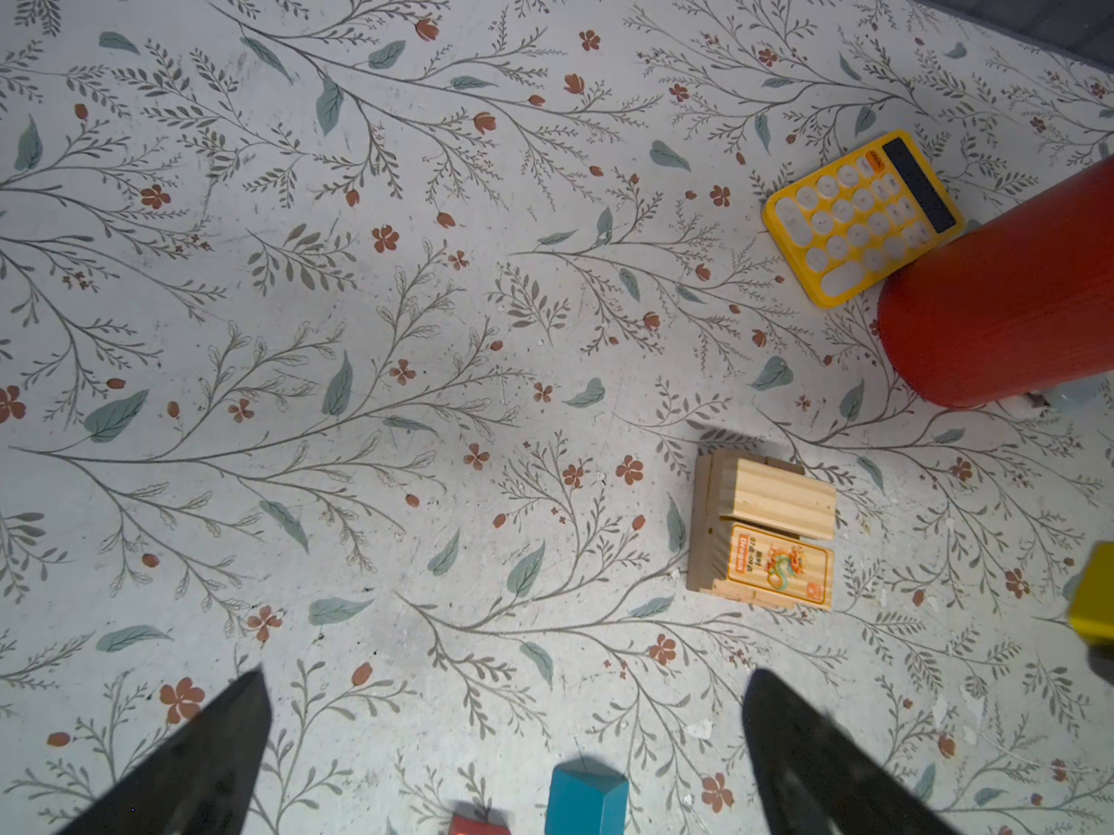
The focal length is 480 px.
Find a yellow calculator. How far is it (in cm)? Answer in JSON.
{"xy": [871, 211], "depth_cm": 34.3}
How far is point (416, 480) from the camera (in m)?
0.266
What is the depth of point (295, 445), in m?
0.259
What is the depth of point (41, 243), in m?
0.256
